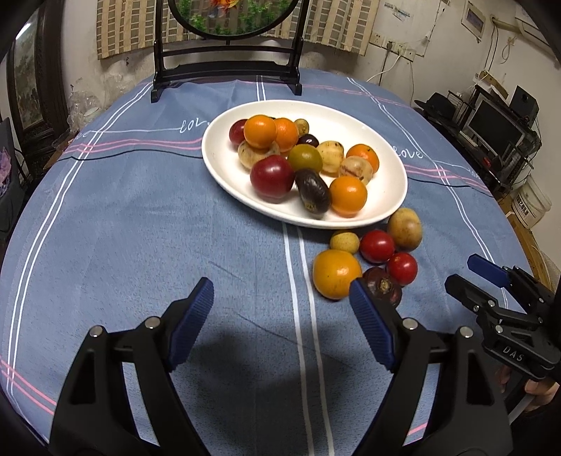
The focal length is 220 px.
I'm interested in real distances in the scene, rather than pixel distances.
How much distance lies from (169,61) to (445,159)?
4.156 feet

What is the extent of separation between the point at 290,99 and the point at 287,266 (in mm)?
401

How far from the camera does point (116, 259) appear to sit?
153mm

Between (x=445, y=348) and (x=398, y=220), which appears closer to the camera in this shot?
(x=445, y=348)

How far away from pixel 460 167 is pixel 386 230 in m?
0.364

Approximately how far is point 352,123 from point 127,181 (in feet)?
1.101

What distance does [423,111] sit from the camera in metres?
1.030

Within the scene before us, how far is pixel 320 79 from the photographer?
1.745 ft

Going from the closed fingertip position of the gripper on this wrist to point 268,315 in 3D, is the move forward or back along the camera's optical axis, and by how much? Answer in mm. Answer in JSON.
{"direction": "forward", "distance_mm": 19}

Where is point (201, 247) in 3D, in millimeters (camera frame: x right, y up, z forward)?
(-68, -21, 176)

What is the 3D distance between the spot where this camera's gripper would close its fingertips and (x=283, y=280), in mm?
42

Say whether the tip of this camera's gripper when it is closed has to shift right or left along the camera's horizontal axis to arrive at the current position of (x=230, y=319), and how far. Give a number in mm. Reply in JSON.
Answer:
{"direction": "left", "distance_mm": 36}

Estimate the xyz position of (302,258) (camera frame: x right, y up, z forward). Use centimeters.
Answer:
(1.9, -3.1, 18.4)

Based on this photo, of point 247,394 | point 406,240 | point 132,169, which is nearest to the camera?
point 247,394

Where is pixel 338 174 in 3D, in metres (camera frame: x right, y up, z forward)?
(0.069, 0.057, 0.246)

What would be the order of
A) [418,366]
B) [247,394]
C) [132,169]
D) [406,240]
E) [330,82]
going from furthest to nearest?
[330,82]
[132,169]
[406,240]
[247,394]
[418,366]

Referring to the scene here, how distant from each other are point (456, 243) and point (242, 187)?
28.4 centimetres

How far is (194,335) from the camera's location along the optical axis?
0.082m

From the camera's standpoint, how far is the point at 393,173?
249 millimetres

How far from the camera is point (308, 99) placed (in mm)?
434

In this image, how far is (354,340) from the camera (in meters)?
0.144

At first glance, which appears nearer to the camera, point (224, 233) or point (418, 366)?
point (418, 366)

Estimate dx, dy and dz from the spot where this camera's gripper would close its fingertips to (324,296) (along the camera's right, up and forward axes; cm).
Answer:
(3.4, -2.1, 2.4)

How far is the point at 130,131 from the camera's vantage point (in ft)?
0.883

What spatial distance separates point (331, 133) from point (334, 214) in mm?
168

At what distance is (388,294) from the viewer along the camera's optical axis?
0.491 ft

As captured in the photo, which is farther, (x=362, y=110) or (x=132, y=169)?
(x=362, y=110)
